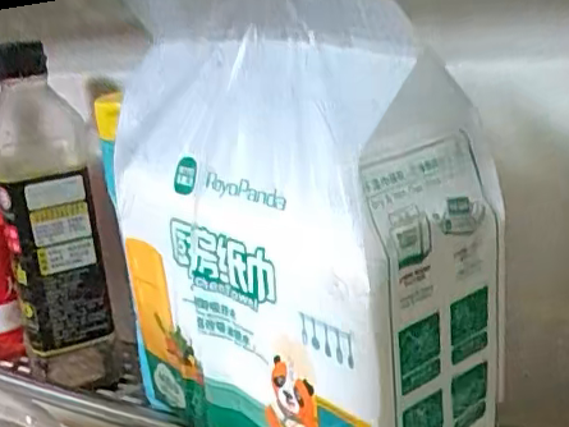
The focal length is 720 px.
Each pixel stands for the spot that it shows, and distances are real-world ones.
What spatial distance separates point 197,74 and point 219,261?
10.5 cm

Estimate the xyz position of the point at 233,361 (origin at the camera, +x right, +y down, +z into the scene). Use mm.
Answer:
(-24, 70, 341)

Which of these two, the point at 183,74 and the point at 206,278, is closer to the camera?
the point at 206,278

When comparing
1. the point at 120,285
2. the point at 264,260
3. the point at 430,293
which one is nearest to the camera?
the point at 430,293

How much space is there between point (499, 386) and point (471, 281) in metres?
0.059

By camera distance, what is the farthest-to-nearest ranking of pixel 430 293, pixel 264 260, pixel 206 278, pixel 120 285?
pixel 120 285 > pixel 206 278 > pixel 264 260 > pixel 430 293

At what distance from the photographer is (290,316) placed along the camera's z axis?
295 mm

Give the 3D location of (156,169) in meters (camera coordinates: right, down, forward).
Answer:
(-0.067, -0.023, 0.376)

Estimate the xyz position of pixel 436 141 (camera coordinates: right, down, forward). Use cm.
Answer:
(5.8, -2.7, 27.7)

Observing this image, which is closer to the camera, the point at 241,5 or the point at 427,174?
the point at 427,174

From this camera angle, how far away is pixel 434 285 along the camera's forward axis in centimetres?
27.3

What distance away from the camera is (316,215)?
28.8 centimetres

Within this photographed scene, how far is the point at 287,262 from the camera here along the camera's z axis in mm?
295

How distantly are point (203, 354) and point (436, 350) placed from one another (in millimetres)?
127

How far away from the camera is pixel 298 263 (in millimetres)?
290

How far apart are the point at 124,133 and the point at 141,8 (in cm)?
6.9

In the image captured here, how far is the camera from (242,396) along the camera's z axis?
34.4cm

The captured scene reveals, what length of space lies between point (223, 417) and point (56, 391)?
7.20 inches

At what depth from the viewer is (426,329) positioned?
0.909ft

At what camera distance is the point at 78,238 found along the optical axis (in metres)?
0.509

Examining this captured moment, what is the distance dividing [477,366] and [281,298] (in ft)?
0.279

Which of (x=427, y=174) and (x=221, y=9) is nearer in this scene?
(x=427, y=174)

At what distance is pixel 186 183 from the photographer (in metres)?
0.349
